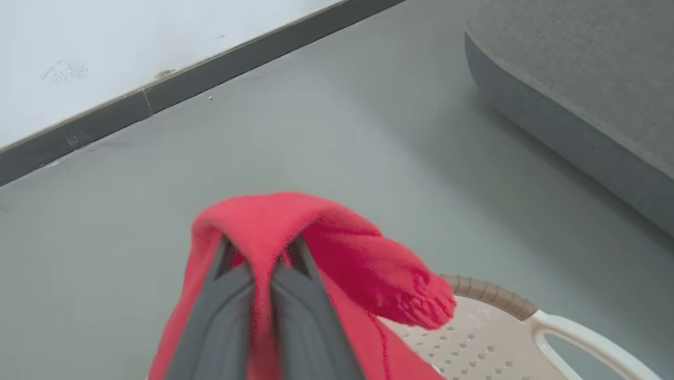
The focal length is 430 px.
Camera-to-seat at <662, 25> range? 345 millimeters.
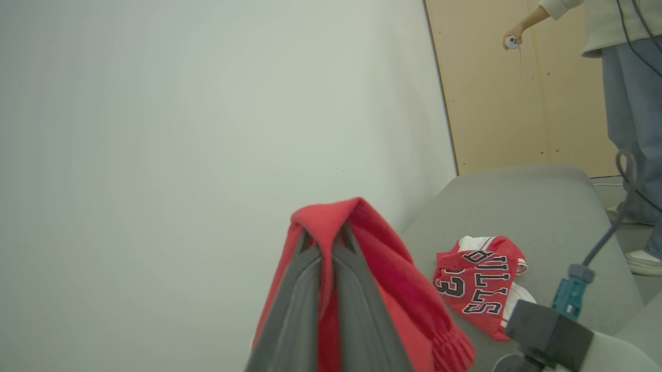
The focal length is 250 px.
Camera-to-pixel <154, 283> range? 563 millimeters.
